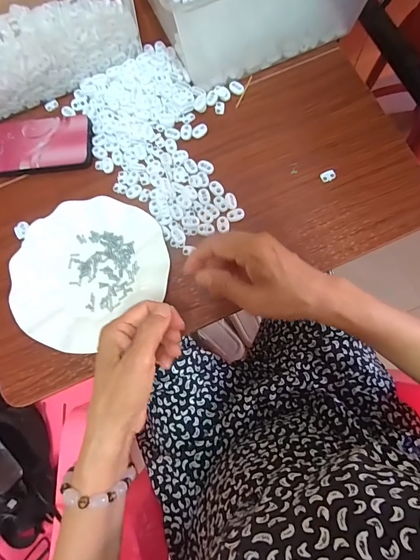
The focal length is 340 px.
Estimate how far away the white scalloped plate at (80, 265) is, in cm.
41.7
